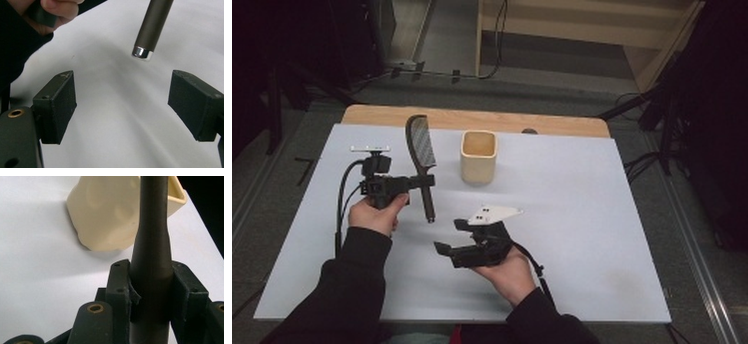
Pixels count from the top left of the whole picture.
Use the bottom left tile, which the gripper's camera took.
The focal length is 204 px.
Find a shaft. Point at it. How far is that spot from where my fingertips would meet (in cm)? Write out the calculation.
Where the fingertips would meet: at (144, 278), depth ≈ 11.2 cm
Shaft: at (152, 284), depth ≈ 8.7 cm
Ahead = object depth − fingertip depth = 8.7 − 11.2 = -2.5 cm
Right of the fingertips ≈ 0.1 cm
Down from the fingertips ≈ 0.2 cm
Distance = √(ahead² + right² + down²) = √((-2.5)² + 0.1² + 0.2²) = 2.5 cm
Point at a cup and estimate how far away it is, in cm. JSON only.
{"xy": [109, 214], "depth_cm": 19.8}
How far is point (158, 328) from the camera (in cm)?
9.3
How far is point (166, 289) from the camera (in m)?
0.089
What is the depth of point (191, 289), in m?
0.078
